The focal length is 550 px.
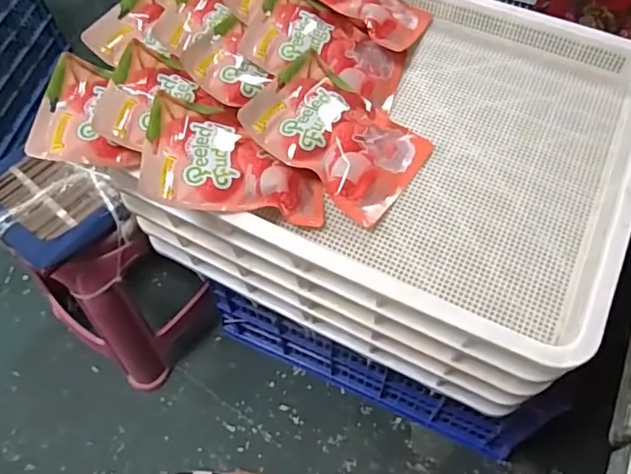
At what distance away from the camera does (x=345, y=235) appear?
65.1 centimetres

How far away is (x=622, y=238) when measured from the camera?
587 mm

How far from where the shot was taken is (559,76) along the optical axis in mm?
756

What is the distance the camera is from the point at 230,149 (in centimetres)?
65.3

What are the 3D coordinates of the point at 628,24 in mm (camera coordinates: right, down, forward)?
(575, -389, 956)

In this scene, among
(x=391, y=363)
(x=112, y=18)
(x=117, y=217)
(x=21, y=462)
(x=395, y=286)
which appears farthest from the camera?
(x=21, y=462)

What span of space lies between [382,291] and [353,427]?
688 millimetres

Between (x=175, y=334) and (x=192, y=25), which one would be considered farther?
(x=175, y=334)

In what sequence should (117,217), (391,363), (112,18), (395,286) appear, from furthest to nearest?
(117,217)
(391,363)
(112,18)
(395,286)

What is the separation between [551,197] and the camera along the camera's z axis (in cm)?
67.5

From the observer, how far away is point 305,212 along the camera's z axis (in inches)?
26.00

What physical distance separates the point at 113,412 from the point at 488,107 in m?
1.006

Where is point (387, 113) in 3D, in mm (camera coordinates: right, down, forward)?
(97, -165, 713)

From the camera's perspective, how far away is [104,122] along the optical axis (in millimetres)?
637

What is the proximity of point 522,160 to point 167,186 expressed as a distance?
1.472 feet

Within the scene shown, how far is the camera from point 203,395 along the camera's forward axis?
123.5 centimetres

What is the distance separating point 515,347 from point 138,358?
85.9cm

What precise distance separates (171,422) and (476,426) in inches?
25.14

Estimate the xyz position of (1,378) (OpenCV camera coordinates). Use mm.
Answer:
(-698, 312, 1270)

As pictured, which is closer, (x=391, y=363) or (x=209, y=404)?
(x=391, y=363)

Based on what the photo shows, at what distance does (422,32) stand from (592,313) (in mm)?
485

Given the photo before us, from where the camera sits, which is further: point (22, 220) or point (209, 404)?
point (209, 404)

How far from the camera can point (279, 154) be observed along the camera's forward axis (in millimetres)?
661
